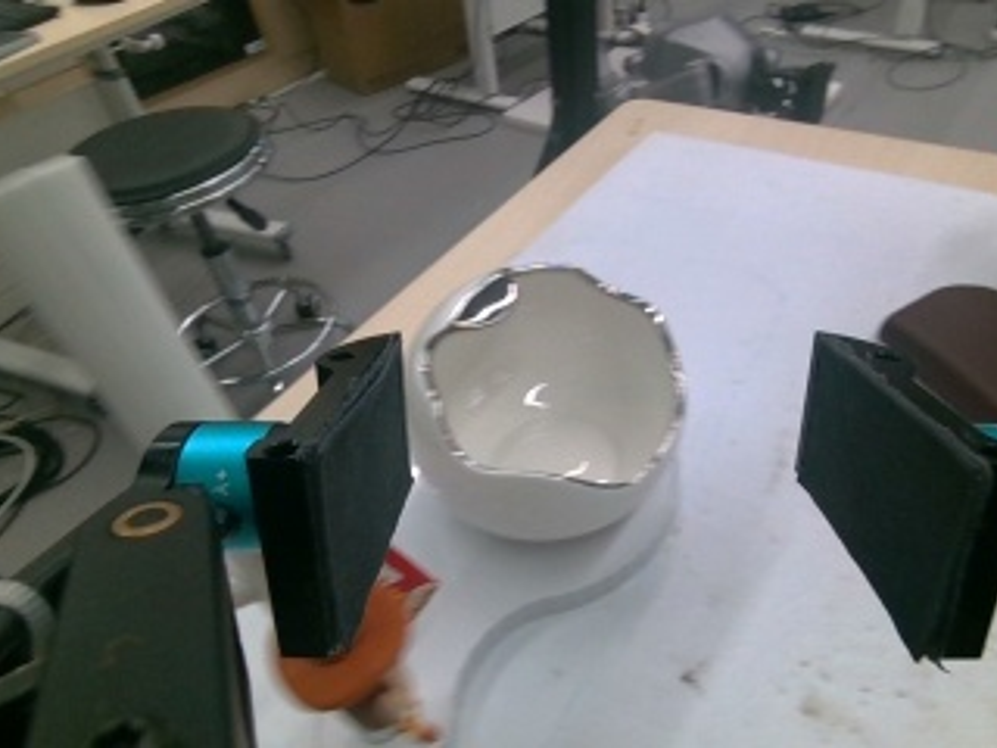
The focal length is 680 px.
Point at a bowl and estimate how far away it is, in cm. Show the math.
Location: (546, 412)
Edge pixels: (546, 266), (546, 540)
Size in pixels = 540 - 266 = 274 px
Actual size ≈ 13.7 cm
Depth = focal length · actual size / size in pixels = 680 · 13.7 / 274 = 34.0 cm
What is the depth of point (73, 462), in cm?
125.0
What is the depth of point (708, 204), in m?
0.573
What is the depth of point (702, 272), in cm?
50.3
